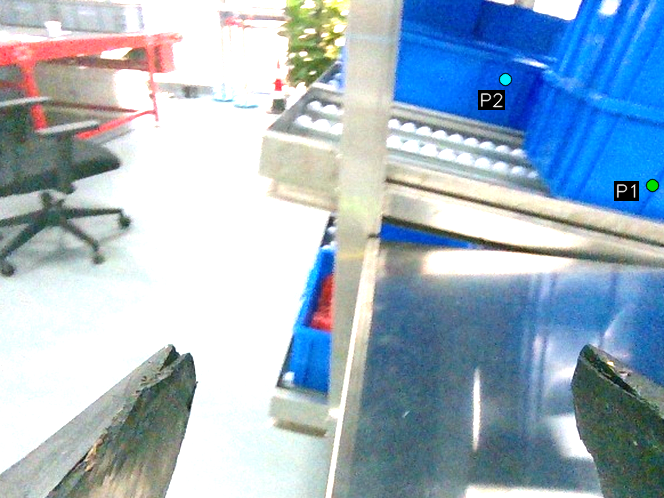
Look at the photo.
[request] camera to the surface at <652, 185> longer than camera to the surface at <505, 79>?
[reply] No.
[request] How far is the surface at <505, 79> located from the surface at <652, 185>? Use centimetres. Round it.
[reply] 50cm.
